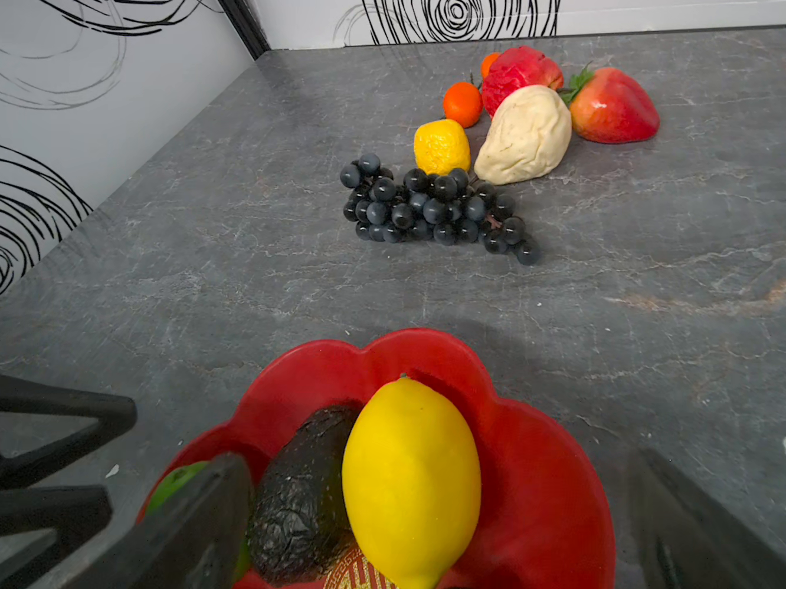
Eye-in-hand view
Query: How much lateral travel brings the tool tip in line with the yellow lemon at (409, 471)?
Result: left: 13 mm
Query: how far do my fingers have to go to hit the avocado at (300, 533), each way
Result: left: 66 mm; down: 111 mm; forward: 49 mm
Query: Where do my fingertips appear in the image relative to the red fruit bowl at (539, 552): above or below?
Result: above
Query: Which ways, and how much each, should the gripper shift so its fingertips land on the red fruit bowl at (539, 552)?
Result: right: 48 mm; down: 116 mm; forward: 44 mm
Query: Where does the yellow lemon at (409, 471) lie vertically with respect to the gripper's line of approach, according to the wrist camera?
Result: down: 78 mm
